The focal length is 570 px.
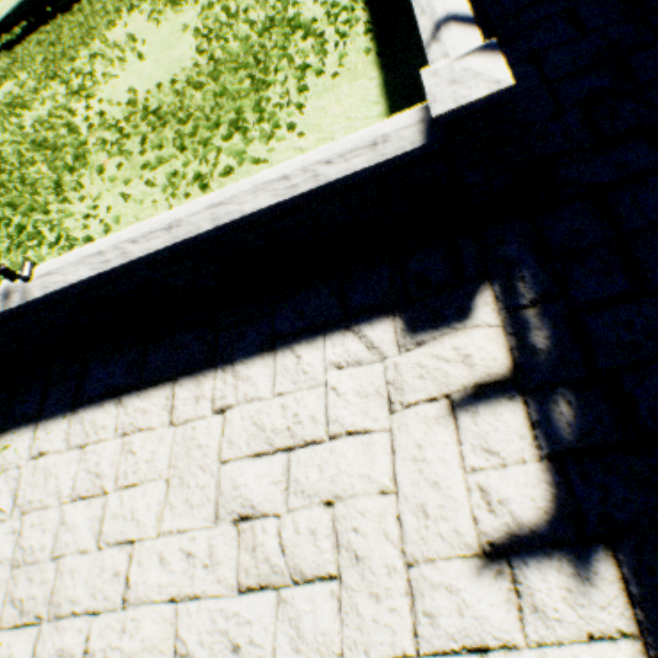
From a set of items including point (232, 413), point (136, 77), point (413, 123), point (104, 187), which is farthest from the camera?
point (136, 77)

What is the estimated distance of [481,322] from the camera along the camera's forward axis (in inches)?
135

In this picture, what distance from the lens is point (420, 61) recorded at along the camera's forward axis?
4.97 meters

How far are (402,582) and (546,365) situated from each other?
4.45ft

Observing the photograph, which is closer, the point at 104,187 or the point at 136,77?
the point at 104,187

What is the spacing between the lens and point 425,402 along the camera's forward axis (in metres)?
3.36

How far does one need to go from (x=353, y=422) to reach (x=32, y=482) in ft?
8.82

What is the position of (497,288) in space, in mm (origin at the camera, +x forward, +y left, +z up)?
(3488, -1041, 258)

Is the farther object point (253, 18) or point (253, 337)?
point (253, 18)

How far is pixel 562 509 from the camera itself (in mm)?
2787

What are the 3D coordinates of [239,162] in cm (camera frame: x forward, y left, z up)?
(537, 86, 162)

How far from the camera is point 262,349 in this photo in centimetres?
412

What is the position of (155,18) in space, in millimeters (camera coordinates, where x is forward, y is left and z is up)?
(9071, 2880, 5178)

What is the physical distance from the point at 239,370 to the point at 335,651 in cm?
186

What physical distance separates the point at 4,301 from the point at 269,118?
290cm

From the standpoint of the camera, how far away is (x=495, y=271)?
355cm

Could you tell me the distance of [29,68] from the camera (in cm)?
1037

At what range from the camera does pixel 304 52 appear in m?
5.93

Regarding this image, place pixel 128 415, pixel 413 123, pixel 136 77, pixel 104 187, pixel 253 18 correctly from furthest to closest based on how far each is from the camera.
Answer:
pixel 136 77, pixel 253 18, pixel 104 187, pixel 128 415, pixel 413 123

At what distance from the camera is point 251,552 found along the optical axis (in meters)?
3.43

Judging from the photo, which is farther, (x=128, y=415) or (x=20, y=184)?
(x=20, y=184)

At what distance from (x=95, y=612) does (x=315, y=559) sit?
1.54 metres

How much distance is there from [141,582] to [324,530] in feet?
4.15
